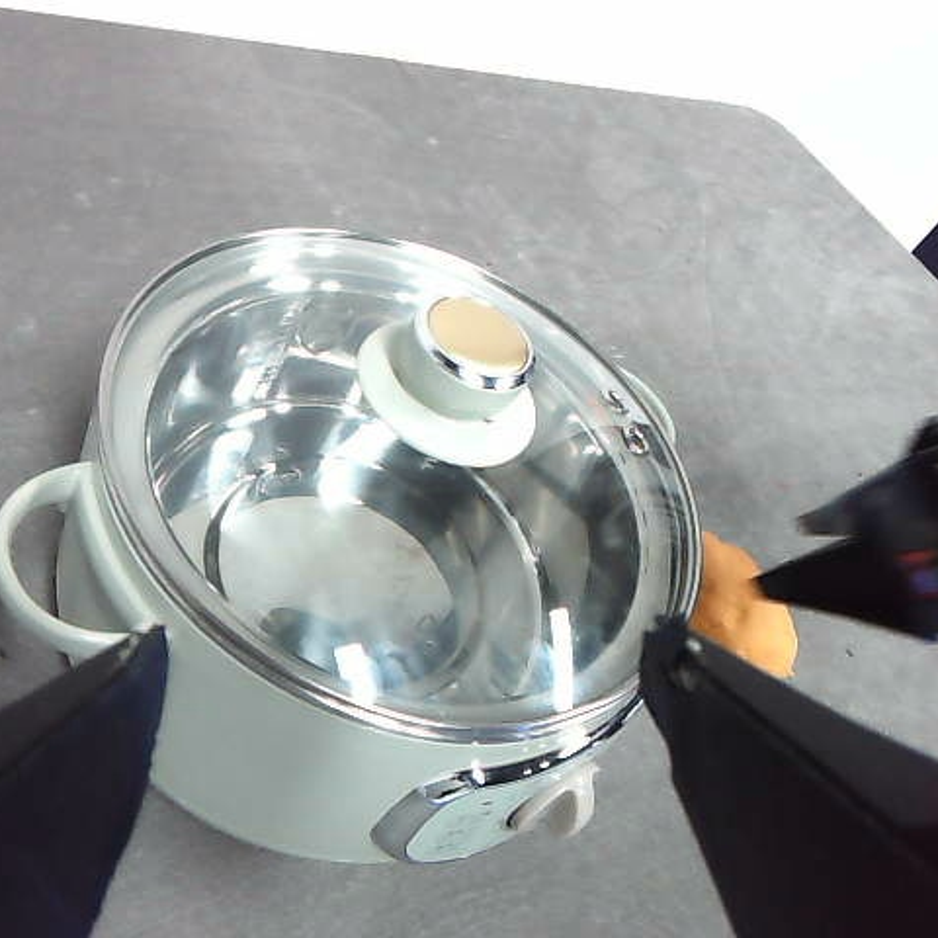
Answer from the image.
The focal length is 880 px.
**Tell me if the lid is further right than the fingers. (yes/no)**
No

**How far forward along the tool axis does the lid sit relative to the gripper's fingertips? A rough figure will do.**
30 cm

